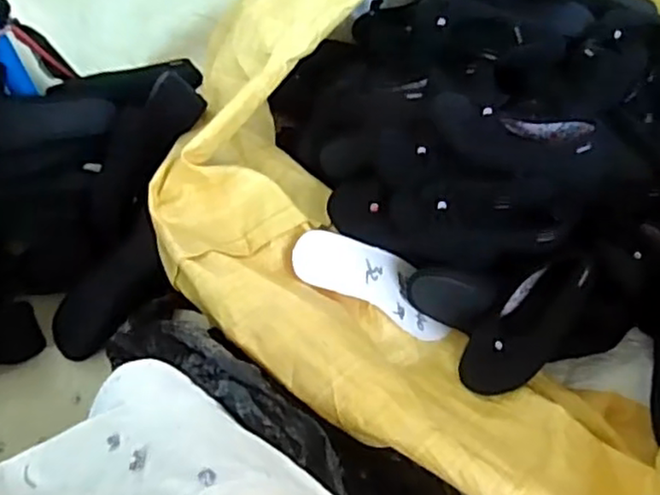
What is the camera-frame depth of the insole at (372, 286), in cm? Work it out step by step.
Edges: (292, 250), (450, 330)
Real span parallel to the image plane: about 25.3 cm
Span in the image = sqrt((450 - 292)^2 + (330 - 250)^2) = 177 px
Focal length: about 670 px
Distance = focal length * real span / span in the image = 670 * 25.3 / 177 = 95.8 cm
